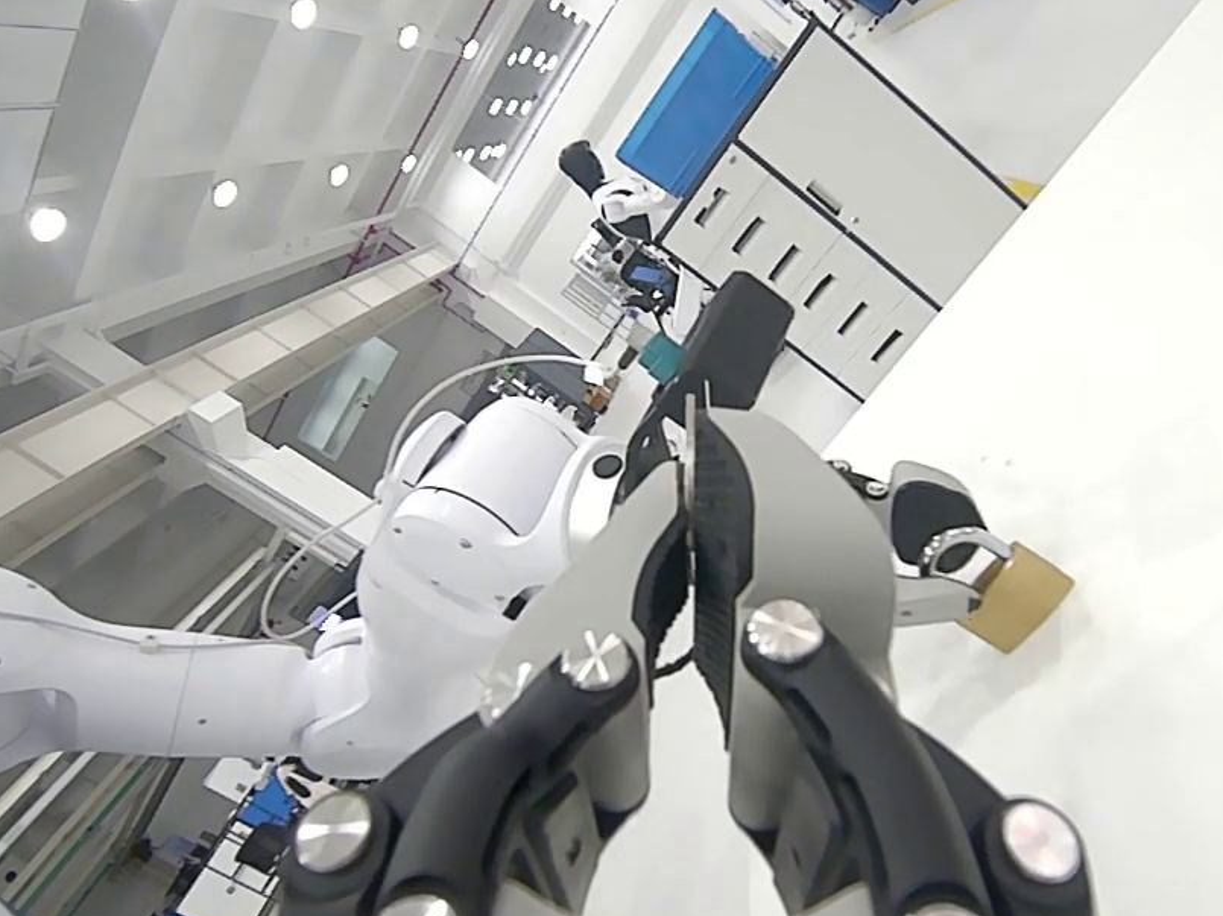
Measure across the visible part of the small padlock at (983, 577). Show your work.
Physical size ≈ 6.2 cm
Opposite edges: (933, 539), (1043, 622)
Size in pixels = √((1043 − 933)² + (622 − 539)²) = 138 px
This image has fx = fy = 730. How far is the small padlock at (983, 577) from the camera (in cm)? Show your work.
Distance = focal length × physical size / size in pixels = 730 × 6.2 / 138 = 32.8 cm
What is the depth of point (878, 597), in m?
0.103
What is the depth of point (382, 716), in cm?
58.6
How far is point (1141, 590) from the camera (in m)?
0.277
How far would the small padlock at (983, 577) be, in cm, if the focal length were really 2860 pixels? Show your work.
Distance = focal length × physical size / size in pixels = 2860 × 6.2 / 138 = 128.5 cm
